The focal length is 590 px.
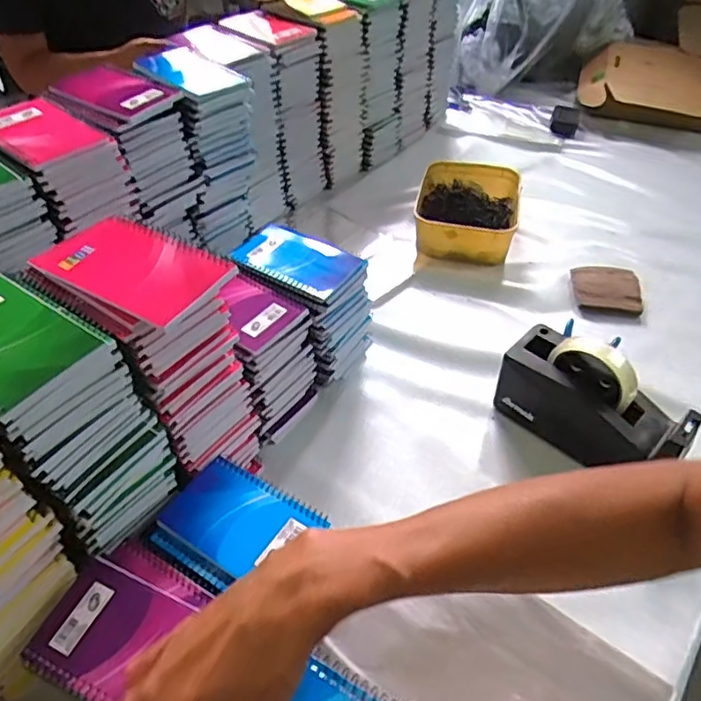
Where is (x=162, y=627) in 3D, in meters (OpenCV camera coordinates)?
(-0.141, 0.207, 0.451)

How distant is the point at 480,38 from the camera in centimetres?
145.5

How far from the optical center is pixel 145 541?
510 millimetres

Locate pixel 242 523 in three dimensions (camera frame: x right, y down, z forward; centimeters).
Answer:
(-9.4, 15.0, 52.1)

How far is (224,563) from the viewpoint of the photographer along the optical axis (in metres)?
0.497

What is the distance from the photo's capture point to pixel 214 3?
2484 mm

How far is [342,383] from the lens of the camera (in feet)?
2.464

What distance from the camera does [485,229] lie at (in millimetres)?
887

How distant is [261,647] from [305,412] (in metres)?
0.454

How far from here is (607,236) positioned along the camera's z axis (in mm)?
998

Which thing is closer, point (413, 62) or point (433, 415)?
point (433, 415)

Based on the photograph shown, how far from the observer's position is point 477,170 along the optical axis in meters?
1.042

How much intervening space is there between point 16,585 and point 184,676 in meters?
0.256

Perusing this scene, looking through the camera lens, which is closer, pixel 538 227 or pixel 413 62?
pixel 538 227

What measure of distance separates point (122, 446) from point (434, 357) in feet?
1.442

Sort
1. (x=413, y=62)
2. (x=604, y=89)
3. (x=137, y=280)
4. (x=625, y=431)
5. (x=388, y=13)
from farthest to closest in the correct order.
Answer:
(x=604, y=89)
(x=413, y=62)
(x=388, y=13)
(x=625, y=431)
(x=137, y=280)

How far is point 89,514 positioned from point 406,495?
12.54 inches

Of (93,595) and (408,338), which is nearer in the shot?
(93,595)

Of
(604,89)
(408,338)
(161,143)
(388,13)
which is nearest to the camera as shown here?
(161,143)

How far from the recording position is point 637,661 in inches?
20.08

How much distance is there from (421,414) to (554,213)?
0.552 m

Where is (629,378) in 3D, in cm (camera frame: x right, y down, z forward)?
(29.5, 3.0, 62.3)

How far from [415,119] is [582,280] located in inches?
22.36
